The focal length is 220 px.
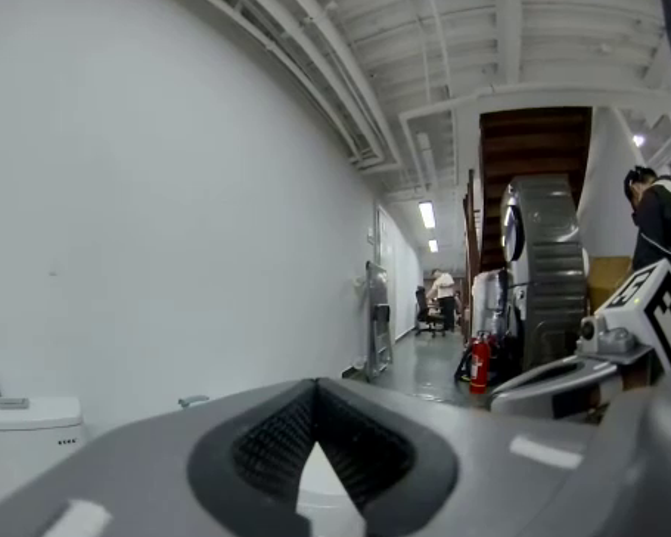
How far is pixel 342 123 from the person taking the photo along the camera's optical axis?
5.688 ft

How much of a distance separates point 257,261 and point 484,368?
1811mm

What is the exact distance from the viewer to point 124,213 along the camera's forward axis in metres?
0.506

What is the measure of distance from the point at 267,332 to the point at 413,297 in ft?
14.721

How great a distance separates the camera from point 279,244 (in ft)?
3.919

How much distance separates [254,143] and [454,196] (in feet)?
10.859

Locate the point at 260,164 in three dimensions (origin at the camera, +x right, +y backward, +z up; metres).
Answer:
(-0.391, -1.081, 0.561)

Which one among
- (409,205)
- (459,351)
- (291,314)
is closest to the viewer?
(291,314)

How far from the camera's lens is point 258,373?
3.265 ft

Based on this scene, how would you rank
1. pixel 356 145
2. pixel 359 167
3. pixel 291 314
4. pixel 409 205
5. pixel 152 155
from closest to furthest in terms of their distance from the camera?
pixel 152 155 → pixel 291 314 → pixel 356 145 → pixel 359 167 → pixel 409 205

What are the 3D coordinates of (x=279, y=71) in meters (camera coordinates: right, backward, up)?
(-0.356, -1.245, 1.408)

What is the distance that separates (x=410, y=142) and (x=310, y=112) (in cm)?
102.1

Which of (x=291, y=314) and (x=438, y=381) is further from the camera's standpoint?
(x=438, y=381)

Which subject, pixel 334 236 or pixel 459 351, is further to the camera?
pixel 459 351

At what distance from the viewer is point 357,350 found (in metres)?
2.117

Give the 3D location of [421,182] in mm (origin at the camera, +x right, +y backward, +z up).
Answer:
(1147, -2802, 1137)

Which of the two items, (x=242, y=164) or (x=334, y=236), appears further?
(x=334, y=236)

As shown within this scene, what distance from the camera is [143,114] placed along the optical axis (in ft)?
1.721

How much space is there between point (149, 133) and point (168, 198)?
0.841ft

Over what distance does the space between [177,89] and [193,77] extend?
12.9cm

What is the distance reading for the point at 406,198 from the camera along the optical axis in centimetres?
337.7

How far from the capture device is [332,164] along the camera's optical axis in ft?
6.118

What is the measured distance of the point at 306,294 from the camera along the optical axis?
1.398 meters
